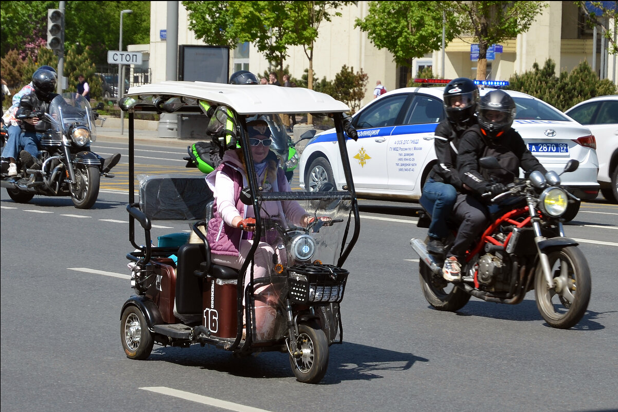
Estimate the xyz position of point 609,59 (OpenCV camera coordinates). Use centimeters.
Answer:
(1301, -635, 4463)

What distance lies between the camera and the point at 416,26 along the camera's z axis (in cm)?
4078

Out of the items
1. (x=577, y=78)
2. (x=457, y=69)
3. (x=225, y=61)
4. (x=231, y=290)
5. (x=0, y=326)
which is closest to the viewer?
(x=231, y=290)

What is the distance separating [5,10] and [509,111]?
74.3 metres

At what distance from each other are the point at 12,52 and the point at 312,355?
58.8 metres

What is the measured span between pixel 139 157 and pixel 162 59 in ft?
158

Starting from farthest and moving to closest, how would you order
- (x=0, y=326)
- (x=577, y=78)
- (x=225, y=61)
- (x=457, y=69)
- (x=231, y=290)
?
(x=457, y=69) > (x=225, y=61) > (x=577, y=78) > (x=0, y=326) > (x=231, y=290)

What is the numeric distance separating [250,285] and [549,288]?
8.99 ft

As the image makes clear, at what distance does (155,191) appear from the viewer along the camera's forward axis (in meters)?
6.81

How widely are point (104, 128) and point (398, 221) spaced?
28.2 m

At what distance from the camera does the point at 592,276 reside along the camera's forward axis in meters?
9.80

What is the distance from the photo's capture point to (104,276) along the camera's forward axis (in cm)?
963

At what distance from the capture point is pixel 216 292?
19.7 ft

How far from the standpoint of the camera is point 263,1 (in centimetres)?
4319

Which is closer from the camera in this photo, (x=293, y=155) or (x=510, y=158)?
(x=293, y=155)

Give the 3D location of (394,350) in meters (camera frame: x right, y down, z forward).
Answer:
(0.57, 0.96, 6.83)

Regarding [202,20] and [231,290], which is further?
[202,20]

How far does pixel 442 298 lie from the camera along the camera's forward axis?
8.34m

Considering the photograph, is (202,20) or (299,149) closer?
(299,149)

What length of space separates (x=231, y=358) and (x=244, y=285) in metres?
0.86

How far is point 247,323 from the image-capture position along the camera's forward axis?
580cm

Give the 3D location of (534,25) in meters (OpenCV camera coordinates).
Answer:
(9.84, -7.91, 45.13)

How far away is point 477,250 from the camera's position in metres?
7.97
